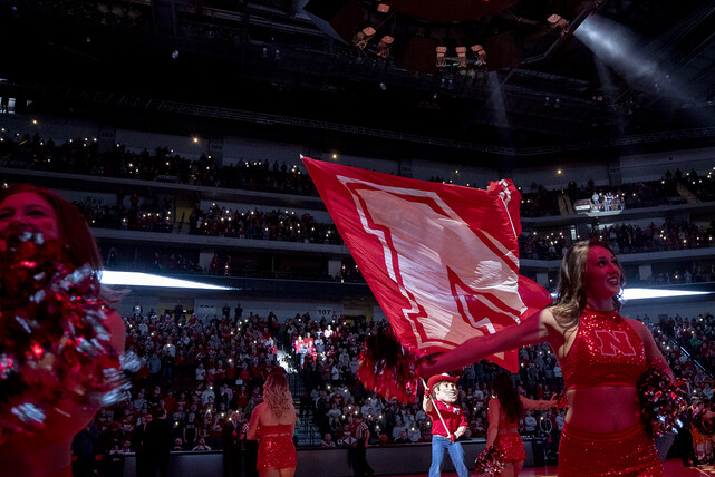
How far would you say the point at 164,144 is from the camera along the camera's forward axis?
97.3 ft

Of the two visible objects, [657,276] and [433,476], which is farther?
[657,276]

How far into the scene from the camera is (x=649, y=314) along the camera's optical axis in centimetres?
2746

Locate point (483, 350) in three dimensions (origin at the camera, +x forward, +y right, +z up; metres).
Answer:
(2.57, 0.56, -0.50)

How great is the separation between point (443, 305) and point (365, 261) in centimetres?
83

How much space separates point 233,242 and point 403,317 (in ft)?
73.3

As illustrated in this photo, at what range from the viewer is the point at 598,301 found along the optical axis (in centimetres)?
269

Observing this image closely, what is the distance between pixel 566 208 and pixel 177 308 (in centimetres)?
1879

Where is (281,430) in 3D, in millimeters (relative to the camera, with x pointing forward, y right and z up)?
(6419, -791, -2065)

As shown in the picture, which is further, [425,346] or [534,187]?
[534,187]

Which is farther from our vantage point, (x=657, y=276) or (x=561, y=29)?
(x=657, y=276)

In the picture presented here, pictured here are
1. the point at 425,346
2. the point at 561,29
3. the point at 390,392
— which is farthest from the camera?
the point at 561,29

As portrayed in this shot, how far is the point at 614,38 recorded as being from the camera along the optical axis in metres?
20.0

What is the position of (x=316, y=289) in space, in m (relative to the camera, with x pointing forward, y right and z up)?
(26.59, -1.70, -2.27)

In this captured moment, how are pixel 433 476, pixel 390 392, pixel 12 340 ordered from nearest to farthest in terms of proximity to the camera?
pixel 12 340 → pixel 390 392 → pixel 433 476

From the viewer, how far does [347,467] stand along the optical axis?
1549 cm

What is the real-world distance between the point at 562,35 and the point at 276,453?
11.9m

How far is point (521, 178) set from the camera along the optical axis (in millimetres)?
32011

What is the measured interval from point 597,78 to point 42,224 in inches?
941

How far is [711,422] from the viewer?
12510 millimetres

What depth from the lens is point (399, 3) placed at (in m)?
11.3

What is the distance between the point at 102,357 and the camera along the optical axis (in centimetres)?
168

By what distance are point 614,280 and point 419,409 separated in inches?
600
